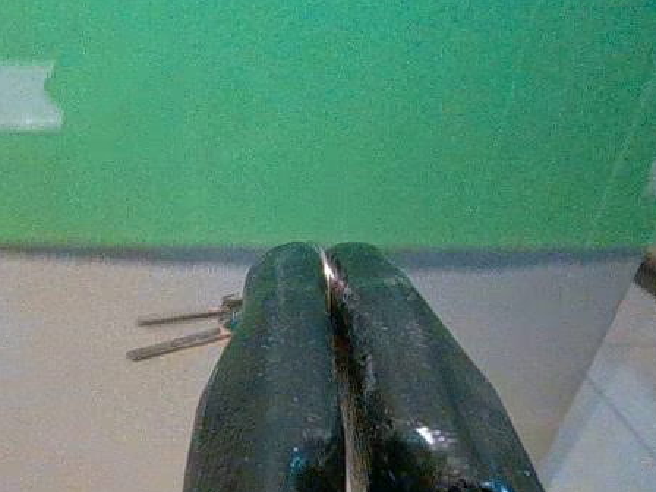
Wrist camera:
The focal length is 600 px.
Between the surface at (182, 192) and the surface at (321, 300), the one closer to the camera is the surface at (321, 300).
Between the surface at (475, 422) and the surface at (50, 167), the one closer to the camera is the surface at (475, 422).
Between the surface at (557, 246) and the surface at (494, 79), the one closer to the camera is the surface at (494, 79).
In camera coordinates, the surface at (470, 377) has a depth of 6.8cm.
